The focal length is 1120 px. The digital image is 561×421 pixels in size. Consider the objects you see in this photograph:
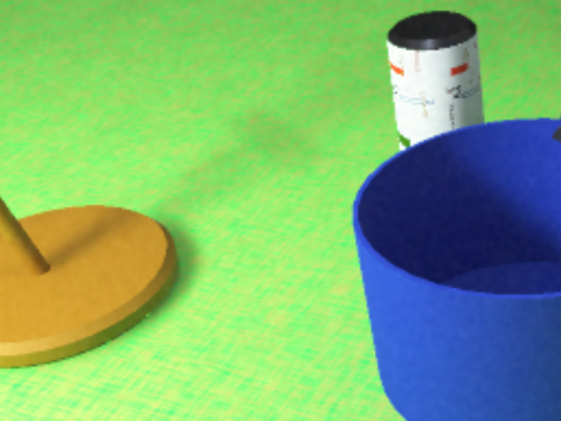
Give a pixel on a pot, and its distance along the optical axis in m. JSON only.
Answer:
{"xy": [540, 238], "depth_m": 0.644}

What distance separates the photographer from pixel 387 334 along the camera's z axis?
53.9cm

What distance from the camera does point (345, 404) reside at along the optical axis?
57.8 centimetres

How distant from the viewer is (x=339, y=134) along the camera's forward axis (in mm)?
844

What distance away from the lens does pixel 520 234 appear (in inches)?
25.40

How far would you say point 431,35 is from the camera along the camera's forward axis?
634mm
